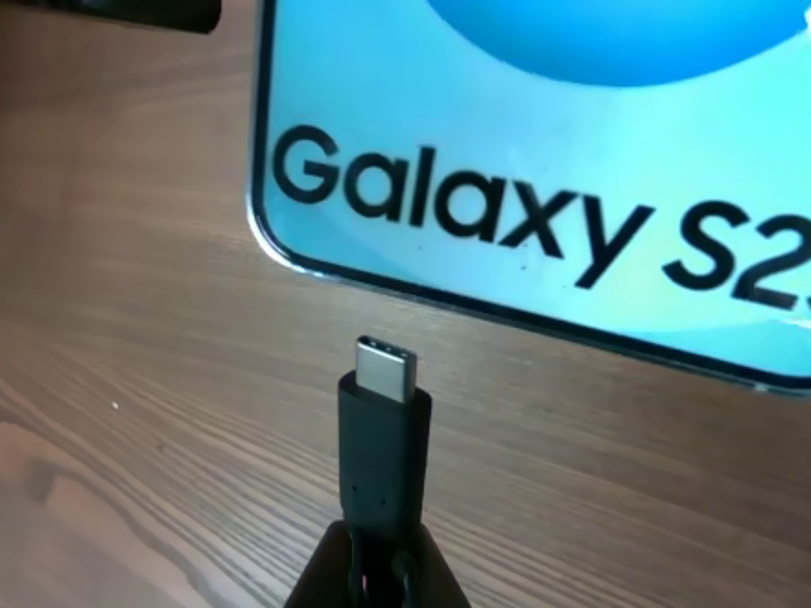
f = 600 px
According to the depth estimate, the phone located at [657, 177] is 0.057 m from the camera.
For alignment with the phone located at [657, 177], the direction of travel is right.
